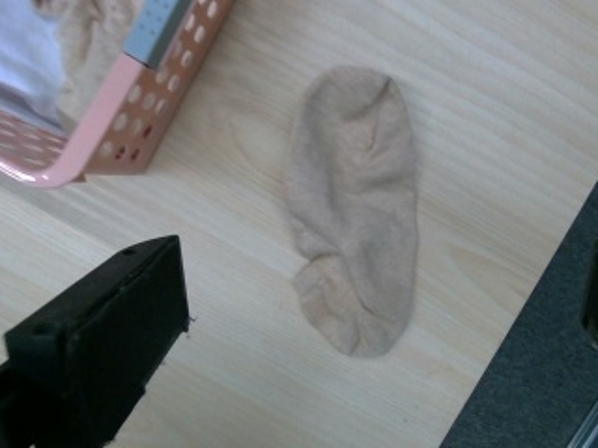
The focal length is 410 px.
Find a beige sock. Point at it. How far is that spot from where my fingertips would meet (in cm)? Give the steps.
Where the fingertips would meet: at (377, 247), depth ~ 11.2 cm
Beige sock: at (352, 191), depth ~ 24.6 cm
Forward = object depth - fingertip depth = 24.6 - 11.2 = 13.4 cm
Right of the fingertips ~ -0.4 cm
Down from the fingertips ~ -2.6 cm
Straight-line distance = sqrt(forward**2 + right**2 + down**2) = sqrt(13.4**2 + (-0.4)**2 + (-2.6)**2) = 13.7 cm
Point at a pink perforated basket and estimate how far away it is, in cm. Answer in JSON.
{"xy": [126, 146], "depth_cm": 20.6}
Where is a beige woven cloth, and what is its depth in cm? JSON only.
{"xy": [96, 21], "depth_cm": 21.7}
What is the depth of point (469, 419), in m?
0.983
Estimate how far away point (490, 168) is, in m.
0.246
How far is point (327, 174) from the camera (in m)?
0.245
